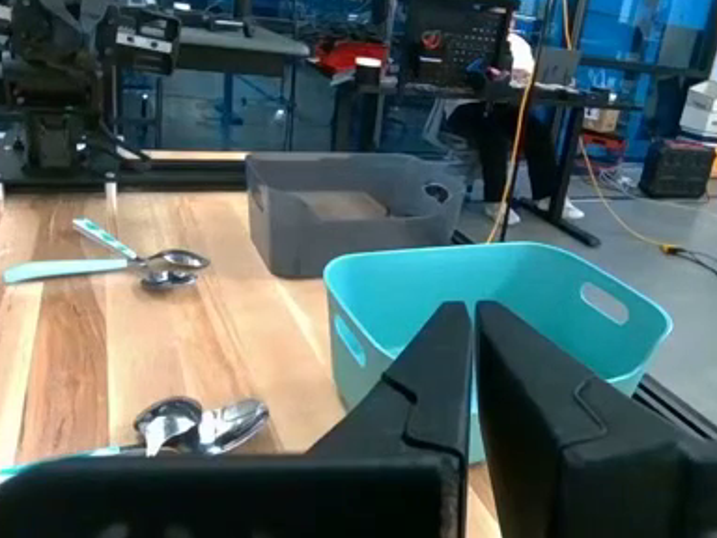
- fingertip distance (the teal bin at x=391, y=286): 12.3 inches
